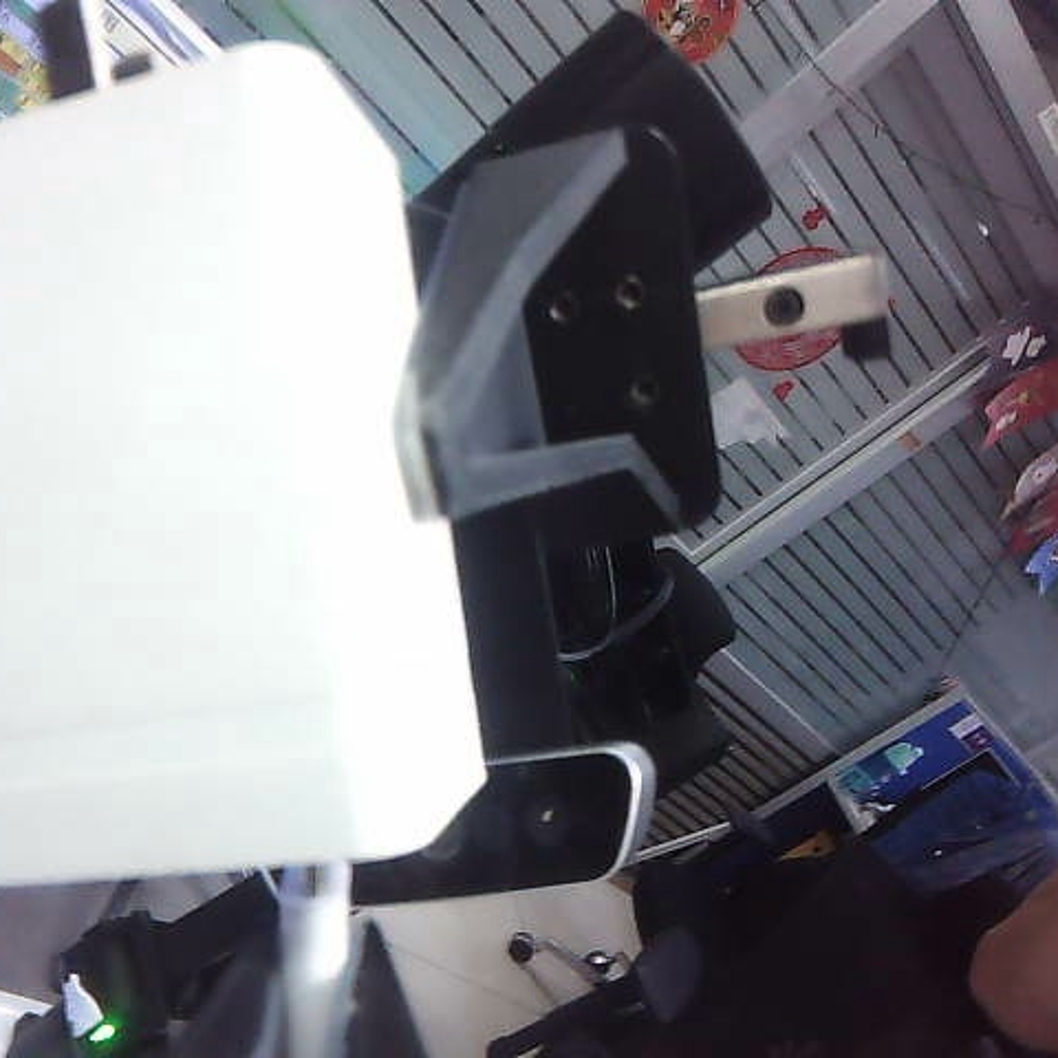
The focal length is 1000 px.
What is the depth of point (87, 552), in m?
0.086
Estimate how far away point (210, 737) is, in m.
0.082
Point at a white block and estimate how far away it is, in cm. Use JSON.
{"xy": [206, 651], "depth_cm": 8.3}
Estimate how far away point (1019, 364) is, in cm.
245.2
